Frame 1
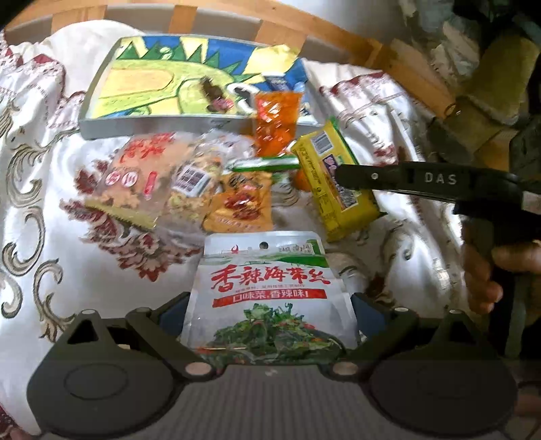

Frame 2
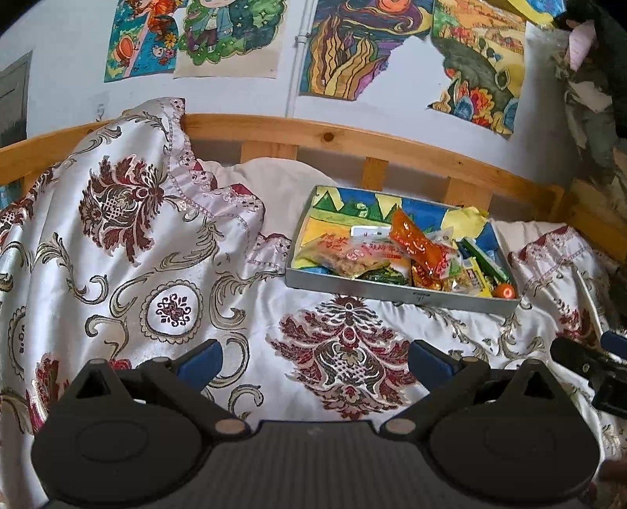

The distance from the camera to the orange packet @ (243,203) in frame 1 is 10 inches.
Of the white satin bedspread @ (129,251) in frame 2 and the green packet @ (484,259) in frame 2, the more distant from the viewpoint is the green packet.
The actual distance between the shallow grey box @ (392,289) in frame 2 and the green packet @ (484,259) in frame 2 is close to 8 inches.
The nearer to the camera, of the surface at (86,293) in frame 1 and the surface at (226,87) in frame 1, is the surface at (86,293) in frame 1.
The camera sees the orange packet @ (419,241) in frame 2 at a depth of 16 inches.
